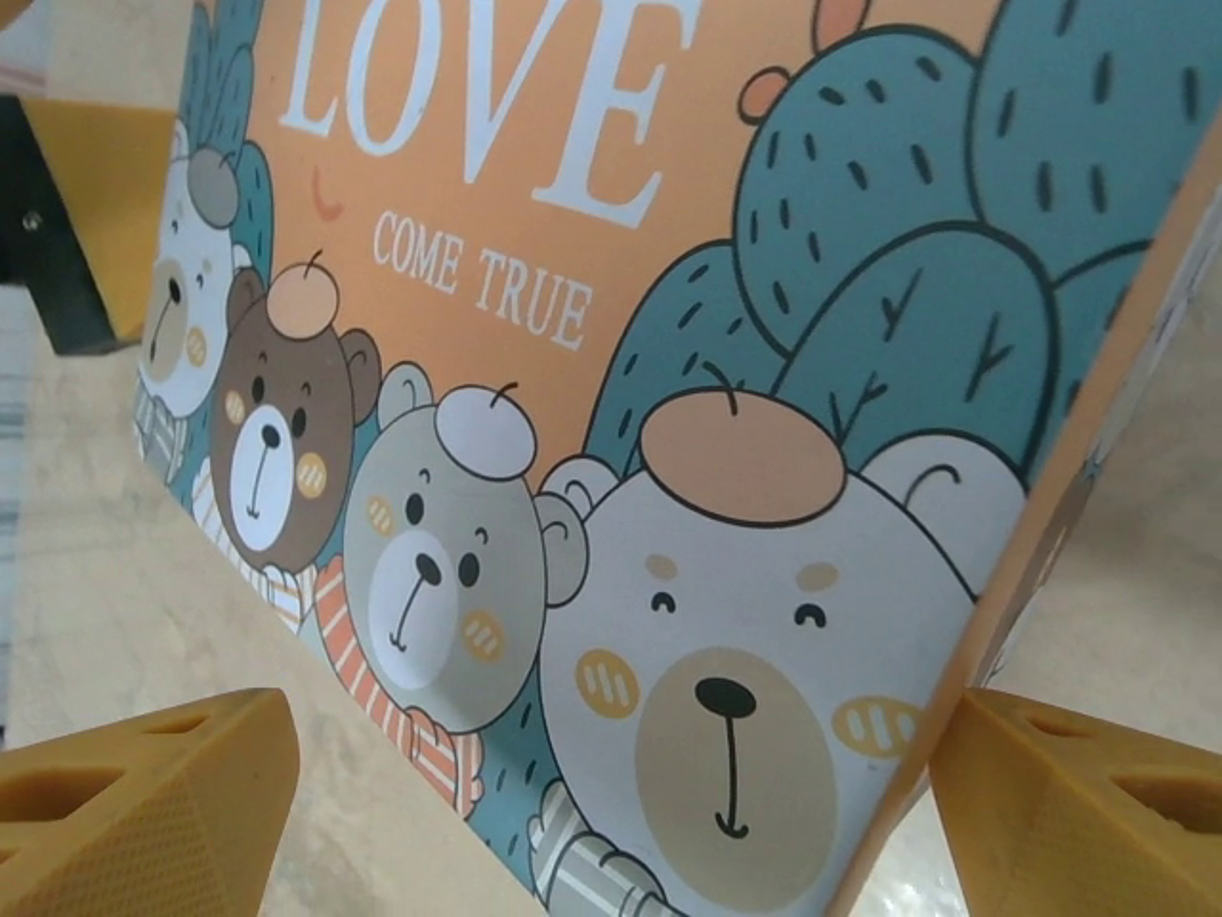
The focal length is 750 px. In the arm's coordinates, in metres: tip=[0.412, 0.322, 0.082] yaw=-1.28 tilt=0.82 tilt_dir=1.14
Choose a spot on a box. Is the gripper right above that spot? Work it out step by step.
Box: at (573, 383)
Going straight down, the gripper lands at: (622, 739)
Offset right in the picture ≈ 0.003 m
Offset up in the picture ≈ 0.043 m
Picture right, in the arm's axes = (cos(yaw), sin(yaw)) = (cos(-1.28), sin(-1.28)) = (0.287, -0.958)
Picture up, in the arm's axes = (-sin(yaw), cos(yaw)) = (0.958, 0.287)
Move = offset right × picture right + offset up × picture up = 0.003 × (0.287, -0.958) + 0.043 × (0.958, 0.287) = (0.042, 0.009) m
Goal = tip + move = (0.412, 0.322) + (0.042, 0.009) = (0.454, 0.331) m
Distance to move = √(0.042² + 0.009²) = 0.043 m
Lined up (within 0.02 m)? 0.043 ≥ 0.02, so no
